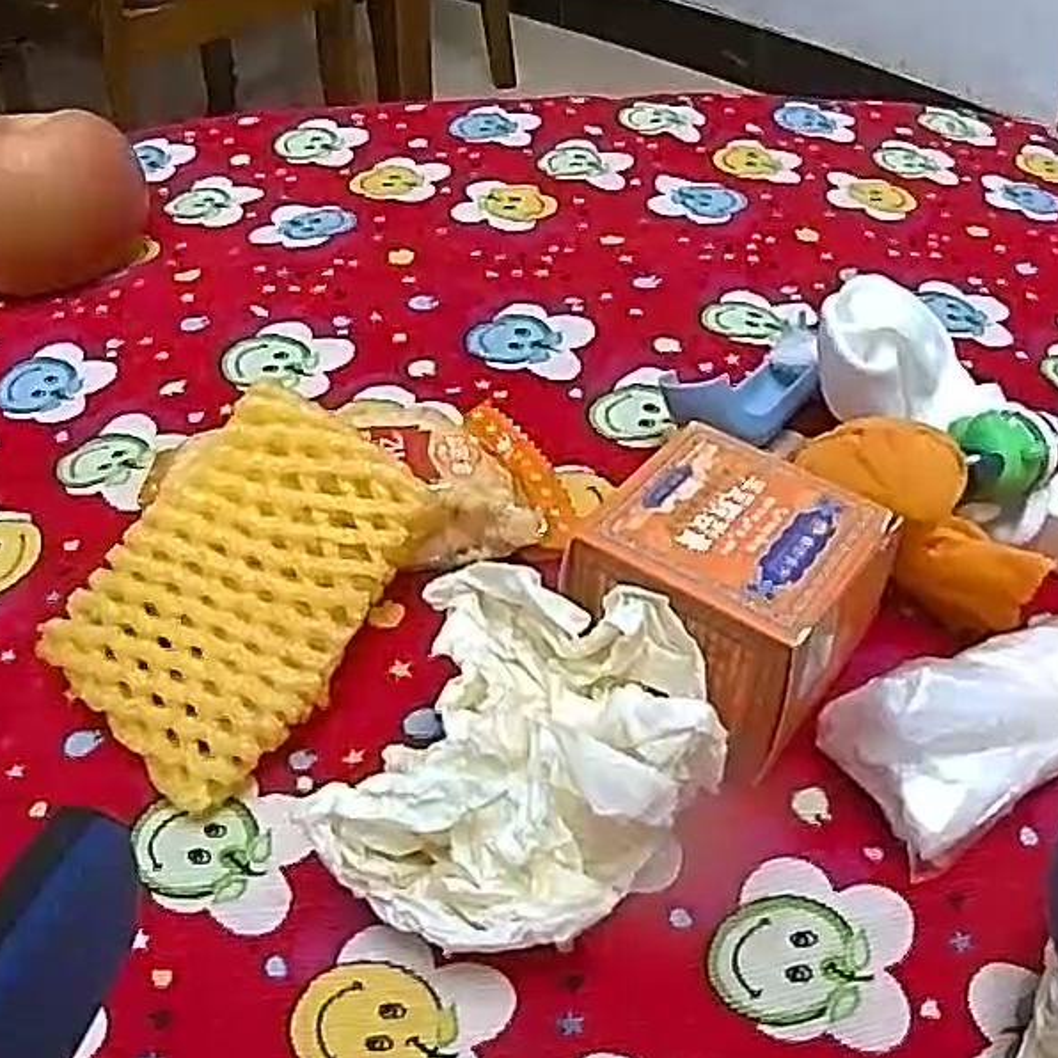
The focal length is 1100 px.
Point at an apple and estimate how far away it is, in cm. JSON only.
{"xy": [41, 201], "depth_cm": 31.8}
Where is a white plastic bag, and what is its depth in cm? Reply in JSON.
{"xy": [987, 725], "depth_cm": 19.4}
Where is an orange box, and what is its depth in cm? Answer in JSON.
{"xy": [739, 574], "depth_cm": 19.3}
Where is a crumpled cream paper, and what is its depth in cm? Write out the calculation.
Location: (526, 769)
Opposite edges: (424, 942), (632, 591)
Size in the image = sqrt((632 - 424)^2 + (942 - 591)^2) = 408 px
True size: about 6.9 cm
Distance from the camera = focal length * true size / size in the image = 1100 * 6.9 / 408 = 18.6 cm
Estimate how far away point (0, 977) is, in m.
0.074
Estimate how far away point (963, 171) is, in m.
0.443
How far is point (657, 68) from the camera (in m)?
2.007
